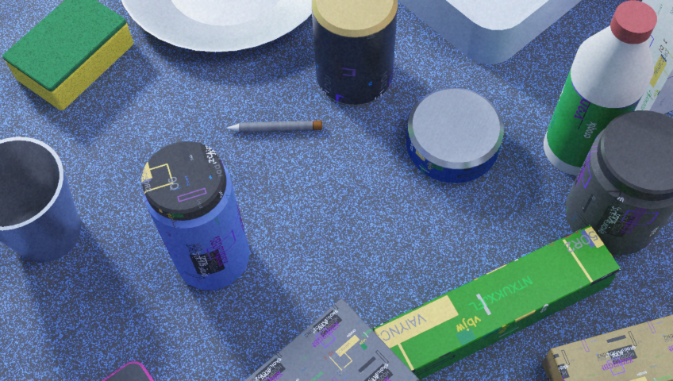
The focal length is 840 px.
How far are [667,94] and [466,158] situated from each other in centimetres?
19.3

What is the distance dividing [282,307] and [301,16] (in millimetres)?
293

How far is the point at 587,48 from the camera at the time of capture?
2.121 feet

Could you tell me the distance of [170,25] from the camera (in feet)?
2.71

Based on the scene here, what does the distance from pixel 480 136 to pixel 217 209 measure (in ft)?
0.85

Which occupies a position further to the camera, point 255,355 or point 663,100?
point 663,100

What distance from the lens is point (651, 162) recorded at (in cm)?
62.9

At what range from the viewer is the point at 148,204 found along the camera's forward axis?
23.74 inches

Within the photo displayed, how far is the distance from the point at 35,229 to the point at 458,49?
42.8cm

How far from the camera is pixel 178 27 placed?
827 mm

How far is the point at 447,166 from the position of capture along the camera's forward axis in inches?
28.52

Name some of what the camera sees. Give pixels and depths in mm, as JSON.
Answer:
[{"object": "bottle", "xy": [601, 85], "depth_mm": 640}, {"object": "sponge", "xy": [69, 50], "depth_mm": 783}, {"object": "can", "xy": [354, 48], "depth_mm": 713}]

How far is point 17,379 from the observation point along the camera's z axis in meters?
0.68

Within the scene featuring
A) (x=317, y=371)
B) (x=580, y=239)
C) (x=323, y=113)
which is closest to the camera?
(x=317, y=371)

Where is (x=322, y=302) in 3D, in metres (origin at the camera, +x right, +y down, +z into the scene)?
(-0.012, 0.094, 0.702)

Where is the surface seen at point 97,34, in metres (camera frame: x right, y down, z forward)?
(-0.226, -0.147, 0.791)

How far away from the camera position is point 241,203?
0.75 meters

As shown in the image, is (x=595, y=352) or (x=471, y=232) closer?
(x=595, y=352)
